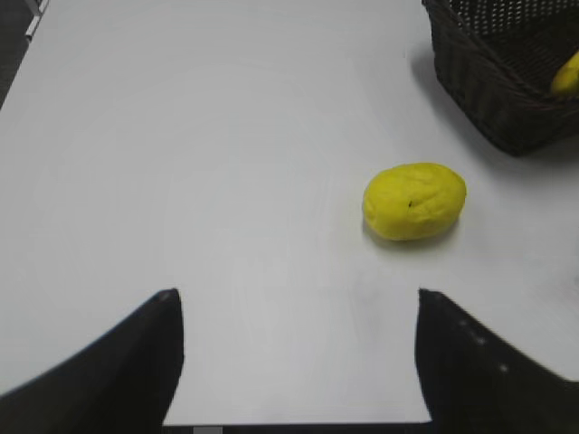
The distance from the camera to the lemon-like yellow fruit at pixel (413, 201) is 13.2 inches.
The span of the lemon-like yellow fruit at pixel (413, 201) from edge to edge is 3.1 inches.
